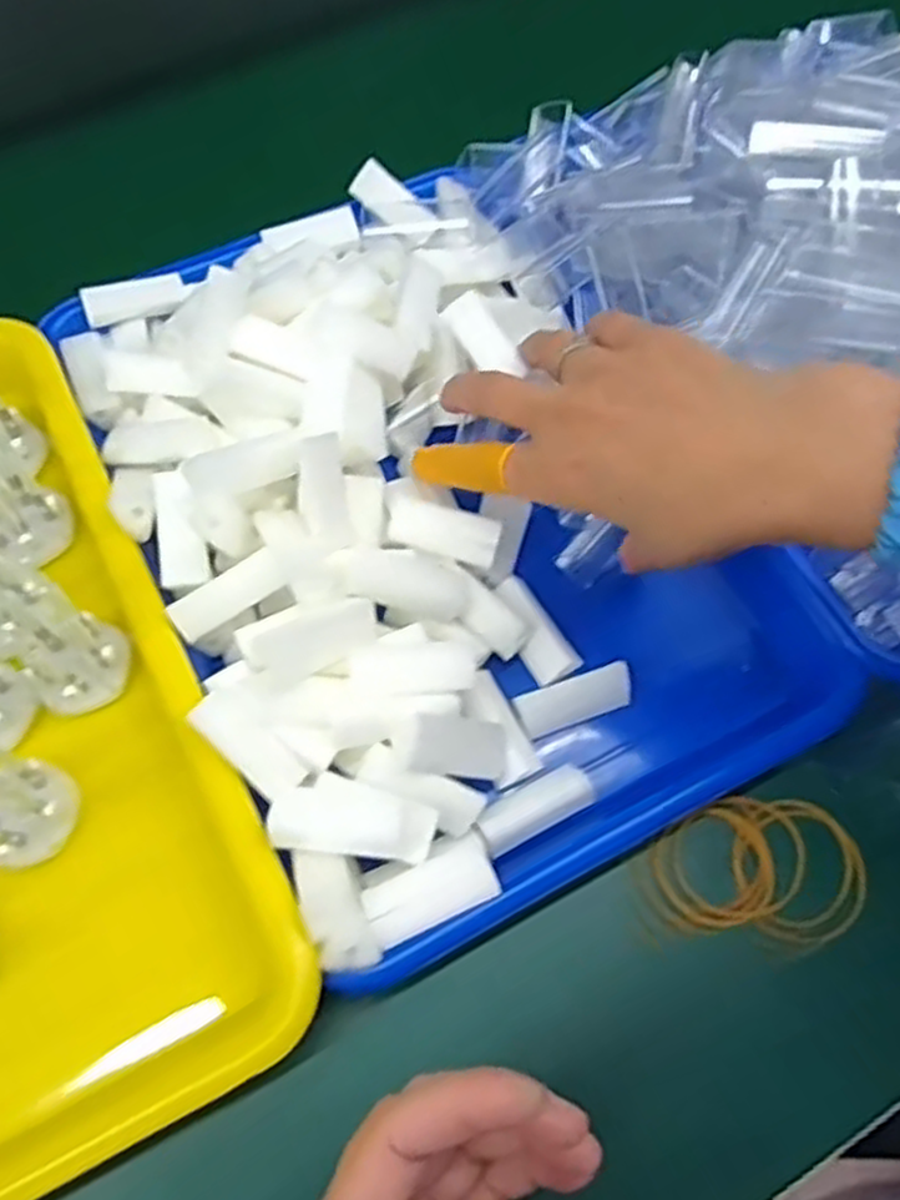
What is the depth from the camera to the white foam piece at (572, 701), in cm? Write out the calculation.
Edge pixels: (519, 720), (631, 681)
True size across the view ≈ 4.7 cm
Size in pixels = sqrt((631 - 519)^2 + (720 - 681)^2) = 119 px
Focal length ≈ 900 px
Depth = focal length * true size / size in pixels = 900 * 4.7 / 119 = 35.5 cm
